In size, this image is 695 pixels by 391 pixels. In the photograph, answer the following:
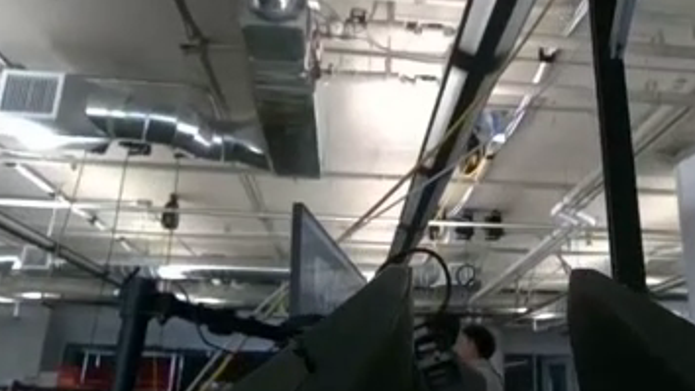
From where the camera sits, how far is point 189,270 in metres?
5.327

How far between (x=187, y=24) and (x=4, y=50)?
3.088 feet

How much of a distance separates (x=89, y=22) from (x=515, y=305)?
11.379ft

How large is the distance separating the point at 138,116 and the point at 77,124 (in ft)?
0.862

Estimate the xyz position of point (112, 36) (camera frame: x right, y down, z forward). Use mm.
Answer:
(-1050, -725, 3036)

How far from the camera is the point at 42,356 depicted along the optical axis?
5074 mm

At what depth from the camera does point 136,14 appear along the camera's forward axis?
2868 mm

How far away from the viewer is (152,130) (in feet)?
10.621

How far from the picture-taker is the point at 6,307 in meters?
5.222

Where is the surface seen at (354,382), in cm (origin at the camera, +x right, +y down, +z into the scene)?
(0.1, 2.0, 6.8)

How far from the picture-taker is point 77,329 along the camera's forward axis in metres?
5.200

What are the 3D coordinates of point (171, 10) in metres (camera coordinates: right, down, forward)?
(-0.736, -0.788, 2.815)

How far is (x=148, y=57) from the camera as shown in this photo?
3164 mm

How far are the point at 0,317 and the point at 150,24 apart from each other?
328.3 centimetres

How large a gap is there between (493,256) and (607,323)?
16.408ft

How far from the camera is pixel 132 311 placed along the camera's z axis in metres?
1.294

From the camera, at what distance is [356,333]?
0.262ft
